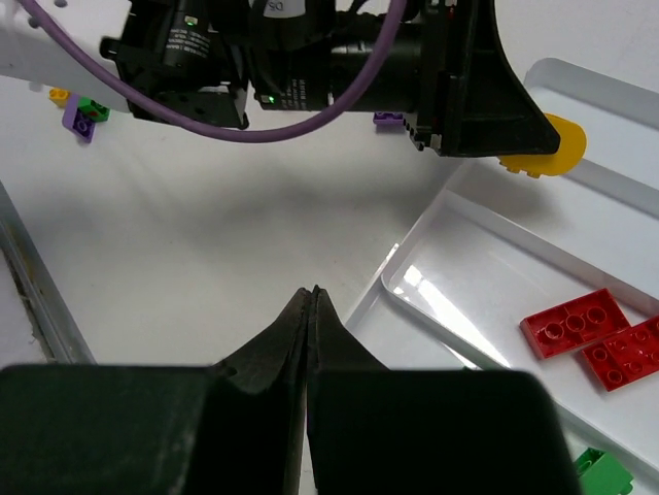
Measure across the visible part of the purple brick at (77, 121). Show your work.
Physical size ≈ 5.3 cm
Opposite edges: (67, 104), (89, 142)
Size in the image = √((89 - 67)² + (142 - 104)²) = 44 px
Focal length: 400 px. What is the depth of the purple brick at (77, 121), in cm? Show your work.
Distance = focal length × physical size / size in the image = 400 × 5.3 / 44 = 48.2 cm
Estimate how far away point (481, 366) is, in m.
0.32
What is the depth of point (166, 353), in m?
0.39
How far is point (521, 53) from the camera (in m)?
0.41
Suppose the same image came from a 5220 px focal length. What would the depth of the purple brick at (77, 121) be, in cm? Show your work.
Distance = focal length × physical size / size in the image = 5220 × 5.3 / 44 = 628.8 cm
